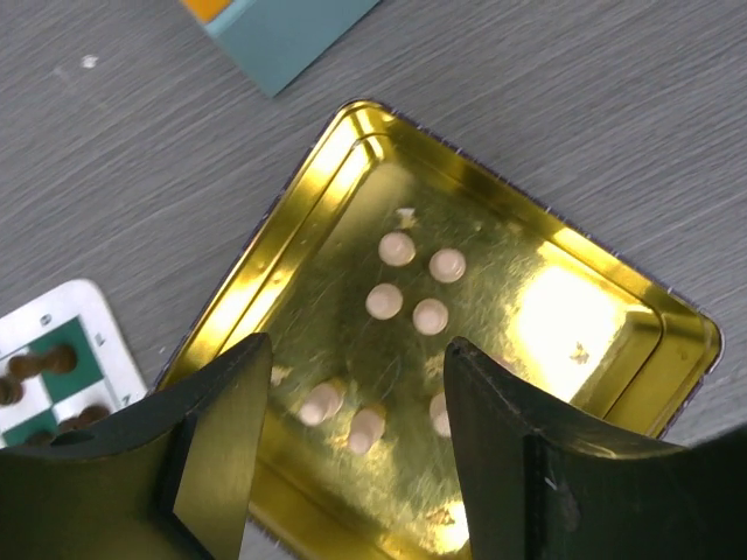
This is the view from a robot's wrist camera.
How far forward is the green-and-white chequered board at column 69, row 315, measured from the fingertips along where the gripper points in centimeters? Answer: Around 8.2 centimetres.
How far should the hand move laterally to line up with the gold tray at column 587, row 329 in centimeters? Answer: Right 10.6 centimetres.
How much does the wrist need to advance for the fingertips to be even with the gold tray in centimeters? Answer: Around 5.0 centimetres.
